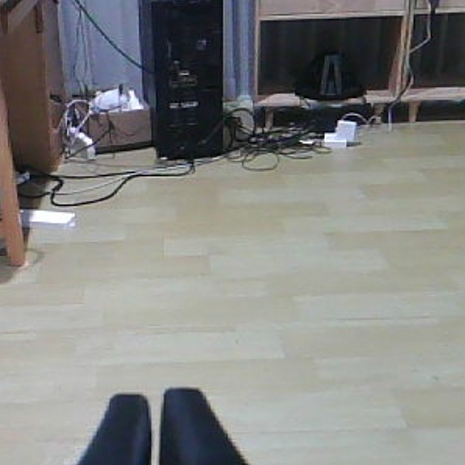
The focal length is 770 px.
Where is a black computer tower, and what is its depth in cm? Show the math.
Position in the image: (178, 10)
Opposite edges: (145, 68), (222, 68)
Size in pixels = 222 − 145 = 77 px
Physical size ≈ 27.7 cm
Distance = focal length × physical size ÷ size in pixels = 770 × 27.7 ÷ 77 = 277.0 cm
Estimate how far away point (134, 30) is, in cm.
343.0
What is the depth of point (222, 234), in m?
2.325
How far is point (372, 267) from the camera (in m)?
2.099
